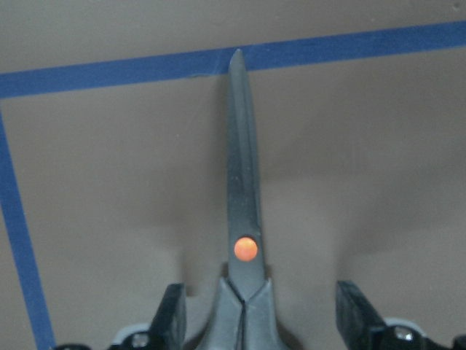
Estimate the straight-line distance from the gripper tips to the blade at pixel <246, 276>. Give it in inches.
0.9 in.
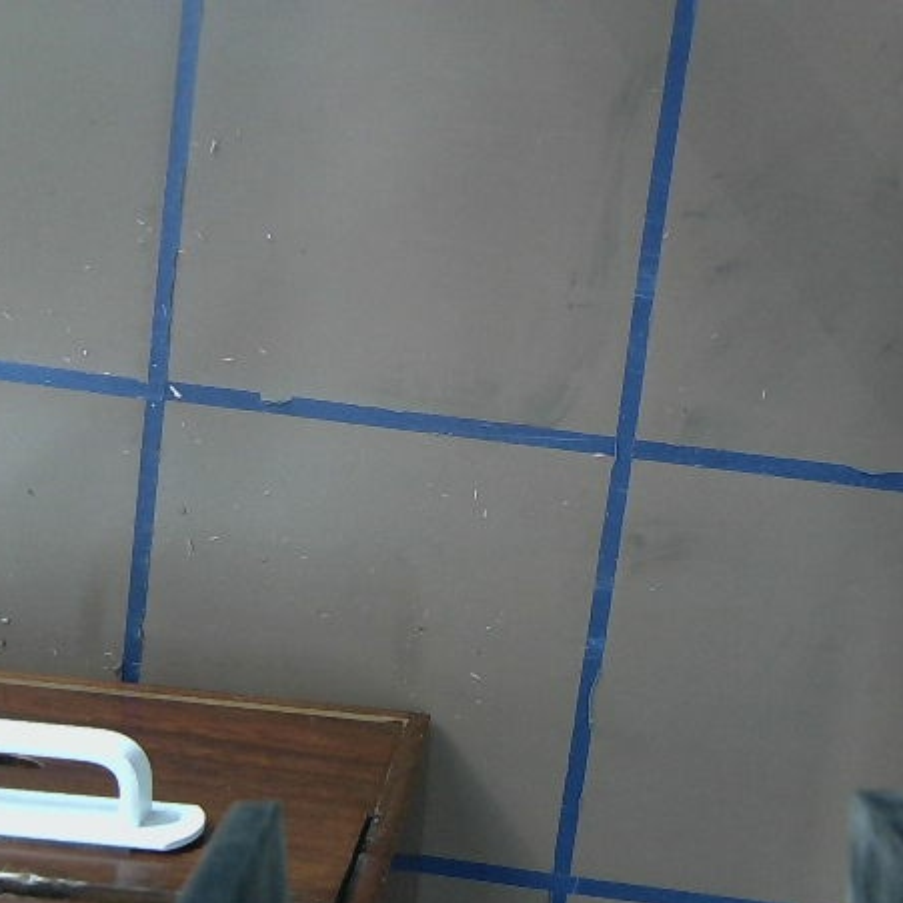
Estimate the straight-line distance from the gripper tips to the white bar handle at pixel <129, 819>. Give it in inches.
10.6 in.
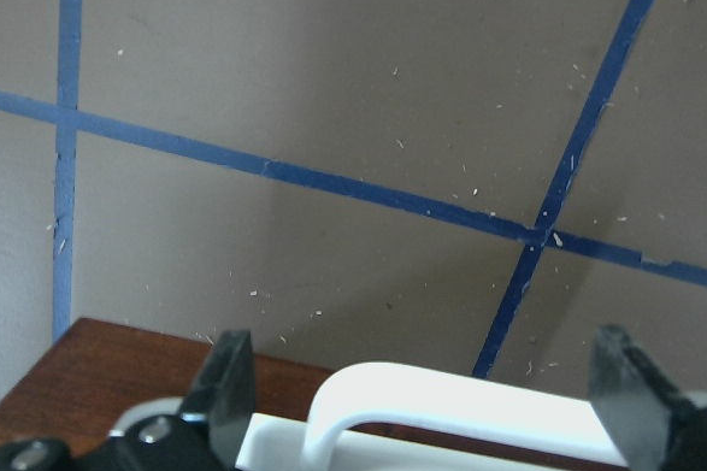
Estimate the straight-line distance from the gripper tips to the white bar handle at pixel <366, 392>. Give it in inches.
1.1 in.
